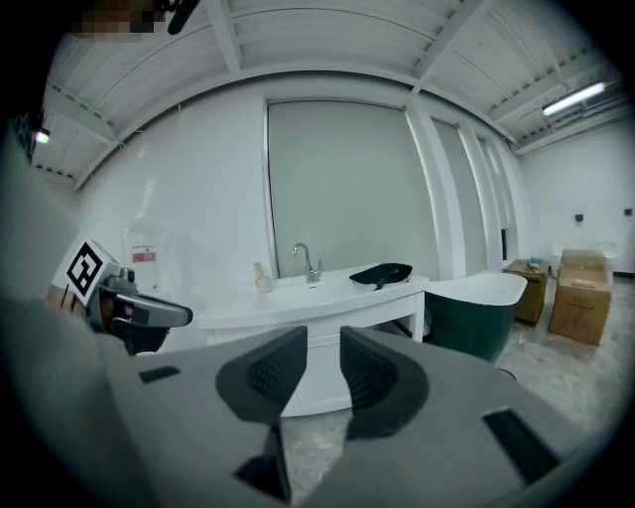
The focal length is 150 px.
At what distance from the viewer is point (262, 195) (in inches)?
38.35

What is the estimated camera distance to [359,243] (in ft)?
3.992

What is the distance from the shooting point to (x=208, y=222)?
92.7 cm

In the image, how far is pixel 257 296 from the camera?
0.817 m

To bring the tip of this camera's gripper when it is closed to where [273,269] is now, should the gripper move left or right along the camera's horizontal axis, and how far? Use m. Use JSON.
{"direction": "left", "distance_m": 0.323}

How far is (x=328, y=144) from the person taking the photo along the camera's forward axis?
1.193 m

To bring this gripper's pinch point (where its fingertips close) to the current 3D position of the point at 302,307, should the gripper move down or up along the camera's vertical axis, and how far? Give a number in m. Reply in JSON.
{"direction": "down", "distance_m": 0.151}

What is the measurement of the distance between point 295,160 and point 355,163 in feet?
1.775

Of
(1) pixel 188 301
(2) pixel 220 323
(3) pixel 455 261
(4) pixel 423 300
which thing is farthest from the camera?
(3) pixel 455 261

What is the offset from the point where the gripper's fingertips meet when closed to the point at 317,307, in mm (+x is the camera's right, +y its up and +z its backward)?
(-4, -148, -421)

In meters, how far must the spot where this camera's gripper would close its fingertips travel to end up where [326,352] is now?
0.583

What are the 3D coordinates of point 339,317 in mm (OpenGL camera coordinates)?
(77, -256, -550)

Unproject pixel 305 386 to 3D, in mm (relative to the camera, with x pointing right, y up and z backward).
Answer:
(-69, -616, -547)

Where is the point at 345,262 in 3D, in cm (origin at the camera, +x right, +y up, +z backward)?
(20.9, -8.4, -119.8)

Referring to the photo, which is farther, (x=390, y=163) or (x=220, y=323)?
(x=390, y=163)

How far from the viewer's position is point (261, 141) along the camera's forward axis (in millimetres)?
978

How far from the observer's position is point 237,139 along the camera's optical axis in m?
0.949

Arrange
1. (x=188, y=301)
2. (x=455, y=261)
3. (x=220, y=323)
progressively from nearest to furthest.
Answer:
(x=220, y=323)
(x=188, y=301)
(x=455, y=261)

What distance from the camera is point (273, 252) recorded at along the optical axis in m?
1.078

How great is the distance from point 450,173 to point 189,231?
2.437 meters

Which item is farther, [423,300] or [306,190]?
[306,190]

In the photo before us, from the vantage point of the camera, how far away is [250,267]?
0.958 m

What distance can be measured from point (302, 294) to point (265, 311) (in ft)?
1.070

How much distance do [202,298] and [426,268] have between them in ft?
6.493

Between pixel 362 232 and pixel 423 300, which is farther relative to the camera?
pixel 362 232

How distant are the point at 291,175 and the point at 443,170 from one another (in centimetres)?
147.9

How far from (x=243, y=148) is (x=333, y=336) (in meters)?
1.386
